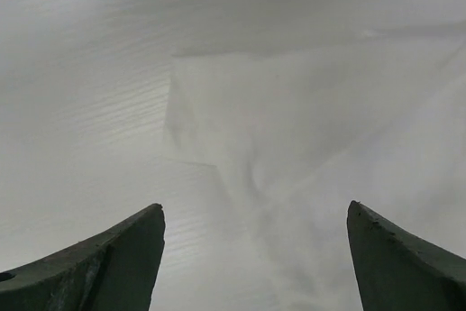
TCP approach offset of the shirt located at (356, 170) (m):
0.077
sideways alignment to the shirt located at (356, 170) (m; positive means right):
0.068
